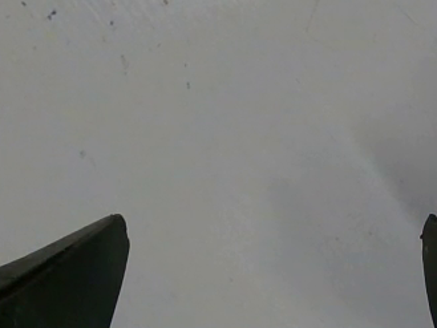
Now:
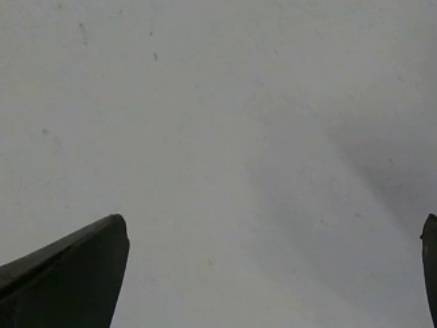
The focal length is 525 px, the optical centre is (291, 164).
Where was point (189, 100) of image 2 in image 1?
[217, 125]
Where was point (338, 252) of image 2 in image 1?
[351, 270]
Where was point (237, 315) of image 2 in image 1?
out of view
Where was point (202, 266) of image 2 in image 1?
[223, 282]
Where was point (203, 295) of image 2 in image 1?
[223, 311]
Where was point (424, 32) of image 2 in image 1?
[432, 65]
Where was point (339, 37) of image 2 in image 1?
[355, 69]
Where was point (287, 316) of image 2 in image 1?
out of view
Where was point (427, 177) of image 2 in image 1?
[435, 197]
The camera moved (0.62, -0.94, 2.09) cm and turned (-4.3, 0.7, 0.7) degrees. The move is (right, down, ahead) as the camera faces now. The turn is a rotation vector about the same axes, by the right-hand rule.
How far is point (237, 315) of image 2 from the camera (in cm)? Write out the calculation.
Same point in image 1: out of view, so can't triangulate
Depth ~ 29.6 cm
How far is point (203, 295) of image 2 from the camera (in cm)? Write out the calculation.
Same point in image 1: (223, 311)
Lens distortion: small
Without the rotation = (223, 311) rotated by (4.3, -0.7, -0.7) degrees = (219, 270)
Disparity in y = 270 - 295 = -25 px
Pixels from centre = 270 - 164 = 106 px
Depth = (focal length * move down - pixels from centre * move ahead) / disparity = (525 * (-0.94) - 106 * 2.09) / (-25) = (-493.5 - 221.54) / (-25) = -715.04 / (-25) = 28.6 cm
